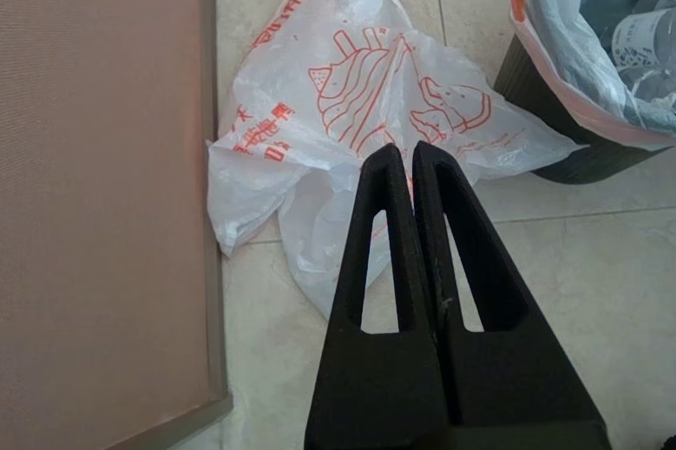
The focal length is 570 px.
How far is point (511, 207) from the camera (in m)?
0.70
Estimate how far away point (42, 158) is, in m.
0.35
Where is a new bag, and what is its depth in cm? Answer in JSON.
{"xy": [344, 94], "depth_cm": 66.4}
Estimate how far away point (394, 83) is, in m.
0.66
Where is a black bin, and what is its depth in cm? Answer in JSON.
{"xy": [569, 153], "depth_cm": 60.9}
